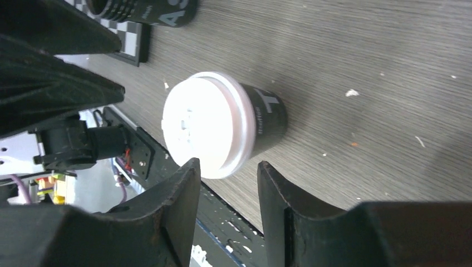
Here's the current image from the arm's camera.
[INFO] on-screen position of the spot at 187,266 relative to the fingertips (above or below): Below
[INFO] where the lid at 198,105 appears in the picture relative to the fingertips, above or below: Above
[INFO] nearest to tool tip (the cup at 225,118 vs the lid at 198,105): The cup
